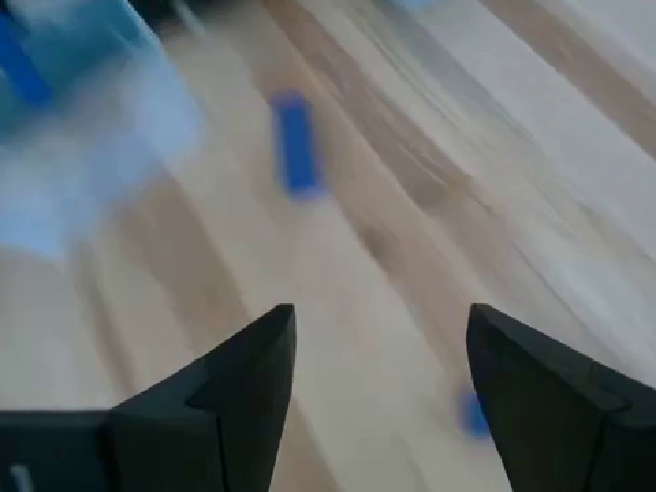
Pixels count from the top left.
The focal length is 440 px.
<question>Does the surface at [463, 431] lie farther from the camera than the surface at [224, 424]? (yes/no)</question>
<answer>Yes.</answer>
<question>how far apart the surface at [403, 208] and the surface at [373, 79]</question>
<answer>0.111 metres.</answer>
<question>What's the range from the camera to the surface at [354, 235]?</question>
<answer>0.297 metres.</answer>
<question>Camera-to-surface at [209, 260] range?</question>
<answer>0.319 metres.</answer>
